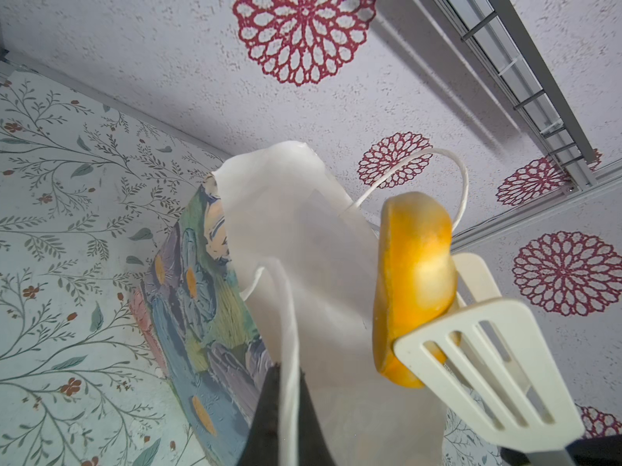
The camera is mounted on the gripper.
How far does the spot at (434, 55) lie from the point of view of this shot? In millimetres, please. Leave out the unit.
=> 451
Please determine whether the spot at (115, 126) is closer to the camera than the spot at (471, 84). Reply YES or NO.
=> YES
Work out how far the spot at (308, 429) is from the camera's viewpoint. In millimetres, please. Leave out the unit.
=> 63
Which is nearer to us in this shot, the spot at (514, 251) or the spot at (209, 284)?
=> spot at (209, 284)
